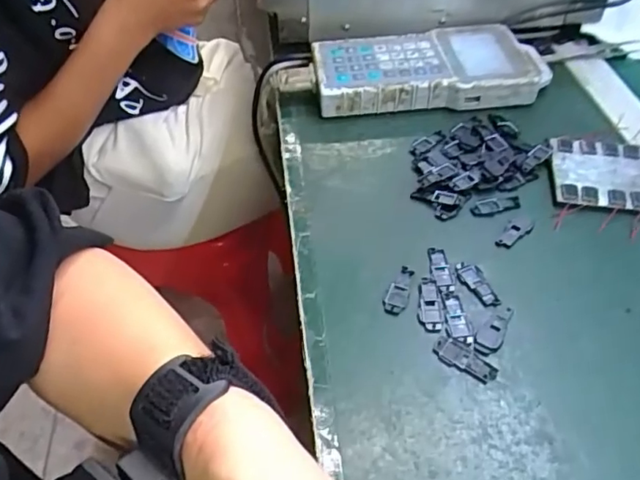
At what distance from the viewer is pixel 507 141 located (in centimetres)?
48.3

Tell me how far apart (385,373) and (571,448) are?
11.1cm

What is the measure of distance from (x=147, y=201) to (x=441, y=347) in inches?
17.82

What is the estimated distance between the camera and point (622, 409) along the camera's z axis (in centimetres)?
32.9

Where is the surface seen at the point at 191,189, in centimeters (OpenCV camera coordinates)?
(-15.5, -6.0, 67.4)

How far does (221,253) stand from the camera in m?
0.815

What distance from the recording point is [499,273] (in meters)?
0.395

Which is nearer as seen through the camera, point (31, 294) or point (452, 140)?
point (31, 294)

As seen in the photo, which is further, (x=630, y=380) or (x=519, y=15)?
(x=519, y=15)

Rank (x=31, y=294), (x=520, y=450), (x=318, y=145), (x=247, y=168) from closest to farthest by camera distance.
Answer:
(x=31, y=294) < (x=520, y=450) < (x=318, y=145) < (x=247, y=168)

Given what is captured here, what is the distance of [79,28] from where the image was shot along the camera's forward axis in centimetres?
61.8

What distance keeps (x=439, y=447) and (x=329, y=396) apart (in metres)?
0.070

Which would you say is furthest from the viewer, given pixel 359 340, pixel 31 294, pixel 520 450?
pixel 359 340

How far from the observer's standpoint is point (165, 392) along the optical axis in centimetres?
21.3

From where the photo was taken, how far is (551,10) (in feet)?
1.898

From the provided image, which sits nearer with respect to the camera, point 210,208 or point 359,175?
point 359,175

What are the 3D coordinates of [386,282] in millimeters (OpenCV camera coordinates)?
(46, 30, 390)

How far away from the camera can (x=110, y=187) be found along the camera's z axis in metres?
0.685

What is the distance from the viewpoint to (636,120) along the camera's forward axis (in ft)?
1.568

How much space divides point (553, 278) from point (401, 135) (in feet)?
0.611

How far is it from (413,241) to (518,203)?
0.307 ft

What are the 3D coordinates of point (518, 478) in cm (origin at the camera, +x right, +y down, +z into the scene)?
(10.8, 13.0, 30.4)

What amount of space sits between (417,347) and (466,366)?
0.032 meters
